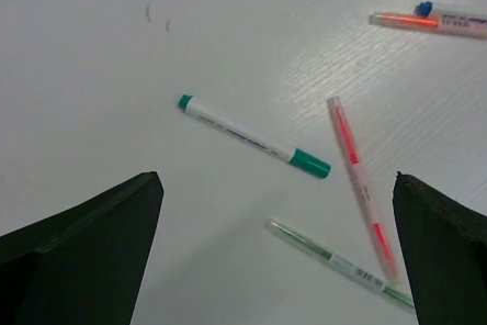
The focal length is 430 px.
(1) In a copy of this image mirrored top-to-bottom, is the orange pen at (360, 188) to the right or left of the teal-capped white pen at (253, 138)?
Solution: right
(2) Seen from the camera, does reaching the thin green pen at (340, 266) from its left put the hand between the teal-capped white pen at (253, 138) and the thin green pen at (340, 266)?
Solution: yes
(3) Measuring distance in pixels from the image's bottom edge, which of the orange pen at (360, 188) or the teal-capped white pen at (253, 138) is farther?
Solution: the teal-capped white pen
